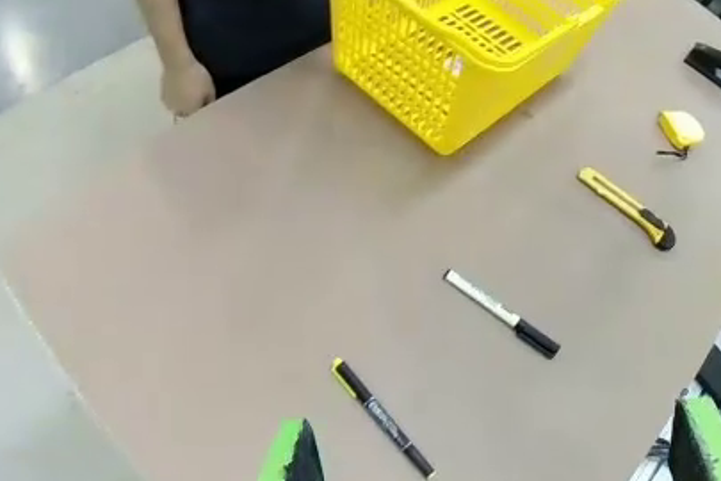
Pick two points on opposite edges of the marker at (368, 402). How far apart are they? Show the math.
True size ~ 13.0 cm
Edges: (334, 362), (430, 474)
Size in pixels = sqrt((430 - 334)**2 + (474 - 362)**2) = 148 px
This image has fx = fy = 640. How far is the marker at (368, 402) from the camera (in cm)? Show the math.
Depth = focal length * true size / size in pixels = 640 * 13.0 / 148 = 56.2 cm
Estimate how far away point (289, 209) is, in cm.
64.1
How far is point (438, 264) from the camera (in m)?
0.66
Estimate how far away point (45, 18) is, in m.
1.85
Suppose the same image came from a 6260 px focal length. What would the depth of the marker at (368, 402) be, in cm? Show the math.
Depth = focal length * true size / size in pixels = 6260 * 13.0 / 148 = 549.9 cm
